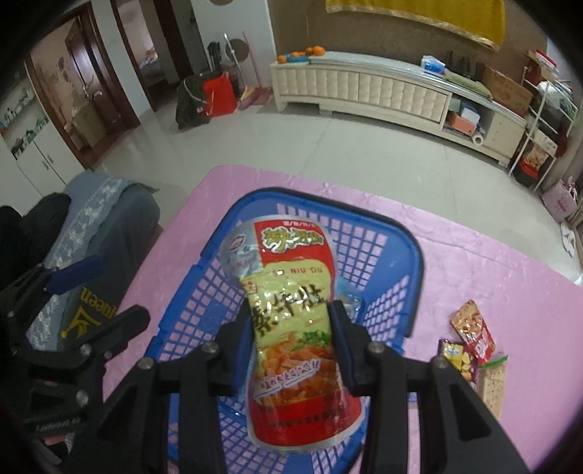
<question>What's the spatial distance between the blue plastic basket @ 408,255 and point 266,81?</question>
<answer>1903 millimetres</answer>
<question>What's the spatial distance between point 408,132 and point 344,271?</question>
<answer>1290 millimetres</answer>
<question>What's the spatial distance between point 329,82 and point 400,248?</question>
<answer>1323 millimetres</answer>
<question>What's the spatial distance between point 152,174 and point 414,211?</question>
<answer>1512 millimetres</answer>
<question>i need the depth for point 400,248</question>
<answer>166 millimetres</answer>
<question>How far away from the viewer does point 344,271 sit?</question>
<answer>241 millimetres</answer>
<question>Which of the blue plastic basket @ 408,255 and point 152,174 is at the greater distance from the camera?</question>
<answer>Point 152,174</answer>
